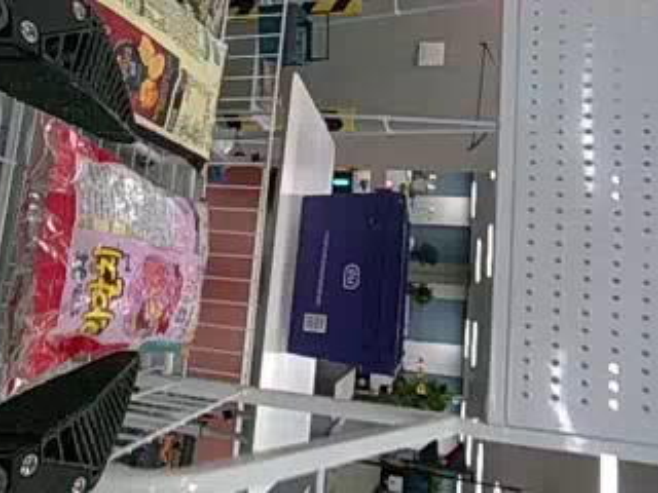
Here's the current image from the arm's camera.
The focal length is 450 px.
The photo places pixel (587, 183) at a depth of 439 mm.
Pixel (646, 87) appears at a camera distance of 441 mm.
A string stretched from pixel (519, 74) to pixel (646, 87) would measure 116 mm.
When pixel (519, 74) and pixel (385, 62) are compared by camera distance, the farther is pixel (385, 62).
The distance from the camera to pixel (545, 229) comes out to 440 mm.
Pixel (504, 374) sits 431 mm from the camera.
